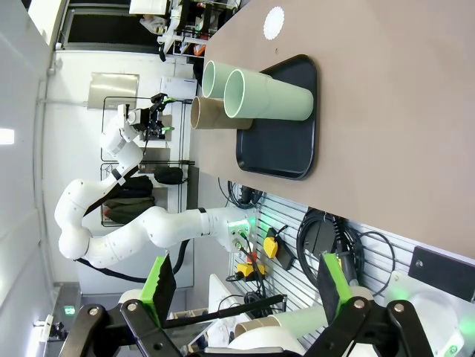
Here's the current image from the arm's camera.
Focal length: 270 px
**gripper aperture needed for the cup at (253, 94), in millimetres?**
74 millimetres or so.

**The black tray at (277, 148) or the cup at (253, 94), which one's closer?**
The cup is nearer the lens.

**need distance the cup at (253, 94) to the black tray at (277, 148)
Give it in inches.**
The distance is about 8.3 inches.

